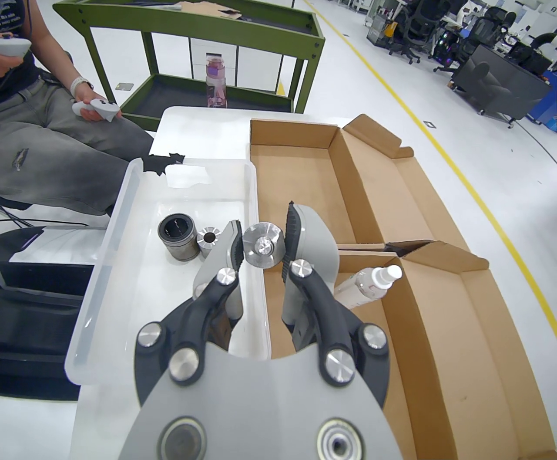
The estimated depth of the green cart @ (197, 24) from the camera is 50.1cm.
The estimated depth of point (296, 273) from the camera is 8.7cm.
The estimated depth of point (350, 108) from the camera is 195.7cm.
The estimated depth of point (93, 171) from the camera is 50.7cm.
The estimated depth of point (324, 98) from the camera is 199.9cm.
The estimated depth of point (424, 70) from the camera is 312.8cm.
